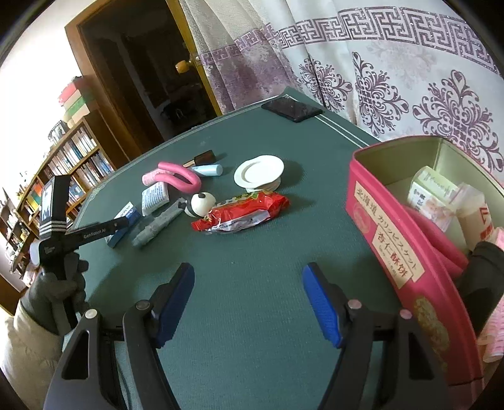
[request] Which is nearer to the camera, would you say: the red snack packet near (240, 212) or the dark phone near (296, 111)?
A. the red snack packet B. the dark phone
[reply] A. the red snack packet
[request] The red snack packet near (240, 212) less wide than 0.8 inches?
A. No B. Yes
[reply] A. No
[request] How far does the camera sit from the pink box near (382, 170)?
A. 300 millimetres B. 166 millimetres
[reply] B. 166 millimetres
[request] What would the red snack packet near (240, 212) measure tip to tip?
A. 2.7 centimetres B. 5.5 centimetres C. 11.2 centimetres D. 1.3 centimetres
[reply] C. 11.2 centimetres
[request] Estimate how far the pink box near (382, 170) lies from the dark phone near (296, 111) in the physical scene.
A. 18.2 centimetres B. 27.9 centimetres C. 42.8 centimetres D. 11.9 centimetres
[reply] B. 27.9 centimetres
